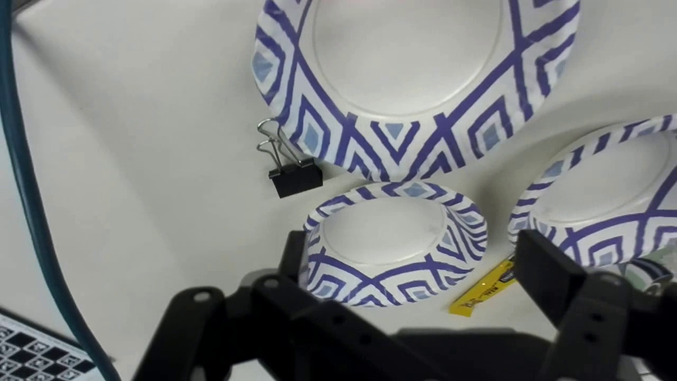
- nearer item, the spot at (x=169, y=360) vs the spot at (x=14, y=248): the spot at (x=169, y=360)
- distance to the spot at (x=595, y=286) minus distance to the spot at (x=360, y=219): -19.8 centimeters
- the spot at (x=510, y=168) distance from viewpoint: 28.3 centimeters
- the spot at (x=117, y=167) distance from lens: 25.9 centimeters
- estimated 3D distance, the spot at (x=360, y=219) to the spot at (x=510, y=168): 11.8 centimeters
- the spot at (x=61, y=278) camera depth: 23.3 centimeters
